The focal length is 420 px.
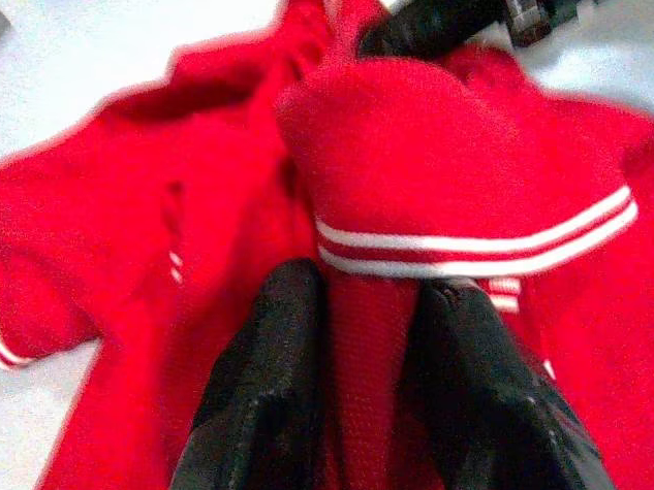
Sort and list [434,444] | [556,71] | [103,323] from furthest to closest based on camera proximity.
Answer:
[556,71] > [103,323] > [434,444]

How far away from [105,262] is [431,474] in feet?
0.443

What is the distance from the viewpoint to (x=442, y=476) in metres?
0.065

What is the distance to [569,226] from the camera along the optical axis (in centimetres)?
9.1

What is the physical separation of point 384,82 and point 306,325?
0.147ft

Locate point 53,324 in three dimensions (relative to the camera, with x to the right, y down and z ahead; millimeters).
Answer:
(-100, 29, 153)

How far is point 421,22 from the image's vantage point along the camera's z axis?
0.167m

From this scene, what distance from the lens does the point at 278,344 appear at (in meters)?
0.063

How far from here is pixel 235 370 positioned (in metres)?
0.061

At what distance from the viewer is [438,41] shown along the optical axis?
0.169 metres

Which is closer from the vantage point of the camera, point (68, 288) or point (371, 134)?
point (371, 134)

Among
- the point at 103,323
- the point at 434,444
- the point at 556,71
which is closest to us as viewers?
the point at 434,444

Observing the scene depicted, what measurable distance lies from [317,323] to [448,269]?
0.080 feet

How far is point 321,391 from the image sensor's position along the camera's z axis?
7.3 cm

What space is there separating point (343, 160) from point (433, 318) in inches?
1.25

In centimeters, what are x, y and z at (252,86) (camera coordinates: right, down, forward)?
(-3.6, -7.7, 20.3)

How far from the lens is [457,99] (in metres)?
0.080

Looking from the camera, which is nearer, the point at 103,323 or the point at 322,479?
the point at 322,479

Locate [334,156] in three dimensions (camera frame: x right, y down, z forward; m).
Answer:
(0.001, -0.016, 0.077)

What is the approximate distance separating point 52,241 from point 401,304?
150mm

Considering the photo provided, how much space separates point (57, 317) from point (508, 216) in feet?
0.511

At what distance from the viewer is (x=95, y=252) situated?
158 millimetres

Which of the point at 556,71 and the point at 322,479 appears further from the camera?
the point at 556,71
